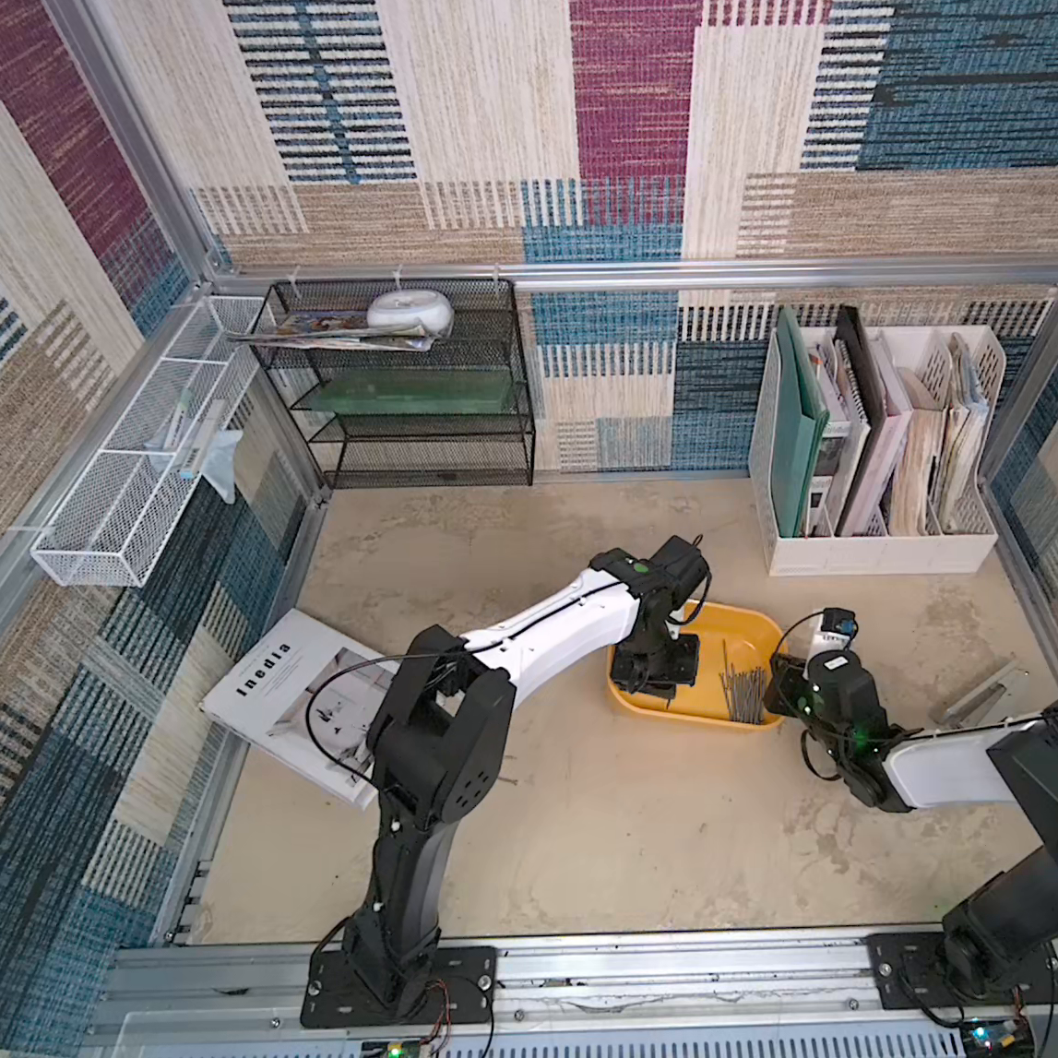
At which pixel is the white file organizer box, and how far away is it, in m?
(873, 448), 0.902 m
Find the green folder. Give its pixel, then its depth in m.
(802, 412), 0.868 m
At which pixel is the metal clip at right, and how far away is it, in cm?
(1005, 690), 94.1 cm
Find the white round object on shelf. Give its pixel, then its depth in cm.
(410, 308), 91.0 cm
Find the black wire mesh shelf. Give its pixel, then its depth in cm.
(397, 383), 109.6 cm
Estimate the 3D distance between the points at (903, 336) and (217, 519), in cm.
102.8
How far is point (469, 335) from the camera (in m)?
1.05
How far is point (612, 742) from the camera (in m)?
0.93
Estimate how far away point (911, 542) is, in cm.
102.8
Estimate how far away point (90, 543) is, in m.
0.70
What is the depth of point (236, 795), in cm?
89.2
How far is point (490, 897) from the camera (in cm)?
80.8
